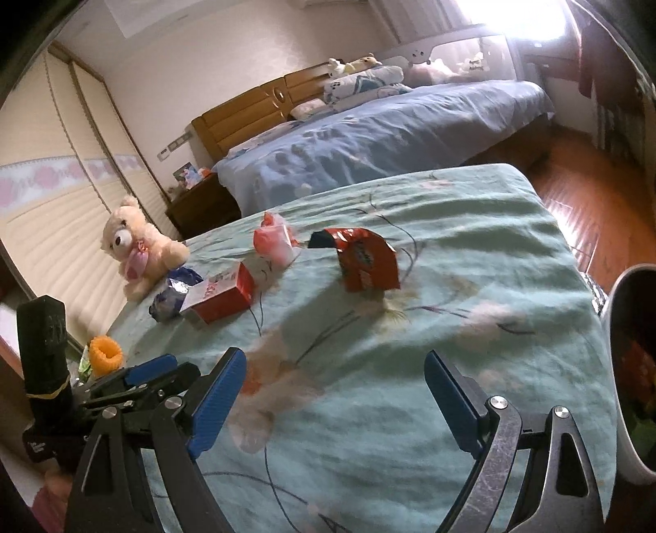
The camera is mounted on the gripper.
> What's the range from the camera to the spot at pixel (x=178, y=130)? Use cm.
Maybe 155.4 cm.
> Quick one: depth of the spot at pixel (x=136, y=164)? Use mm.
The camera is 1343 mm from the spot at pixel (x=136, y=164).
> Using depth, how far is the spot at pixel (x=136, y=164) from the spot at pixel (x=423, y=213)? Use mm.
Around 2131 mm, point to point.
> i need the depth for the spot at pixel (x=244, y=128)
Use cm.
Approximately 178.7 cm.
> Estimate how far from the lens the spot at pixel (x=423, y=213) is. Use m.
Looks like 0.232 m.
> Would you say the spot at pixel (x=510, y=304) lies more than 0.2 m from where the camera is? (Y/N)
N
